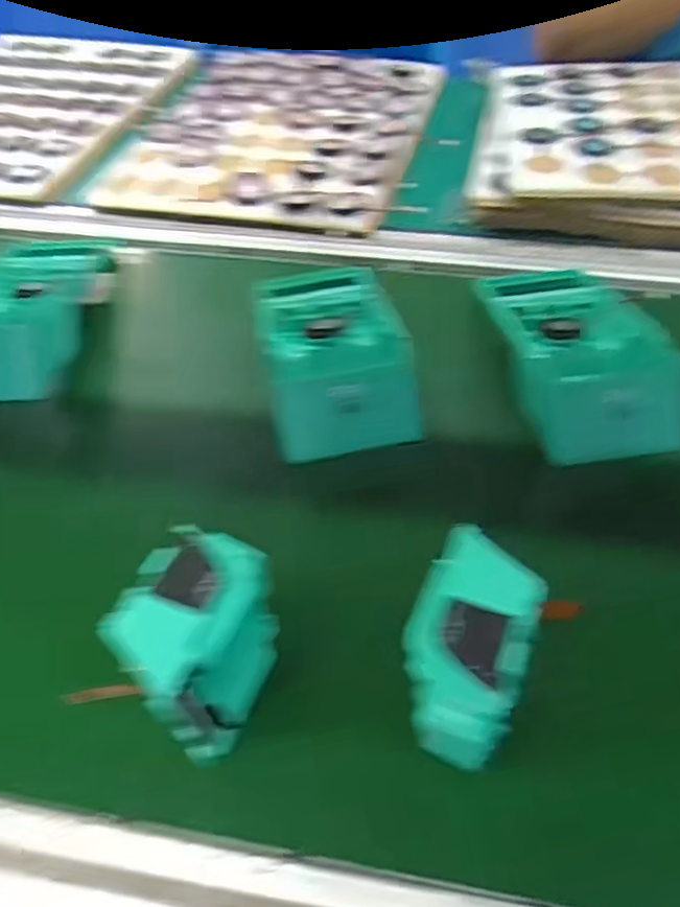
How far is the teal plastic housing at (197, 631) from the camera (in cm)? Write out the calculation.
Opposite edges: (264, 553), (148, 713)
Actual size ≈ 8.7 cm
Size in the image = √((264 - 148)² + (713 - 553)²) = 198 px
Focal length ≈ 710 px
Distance = focal length × actual size / size in the image = 710 × 8.7 / 198 = 31.2 cm
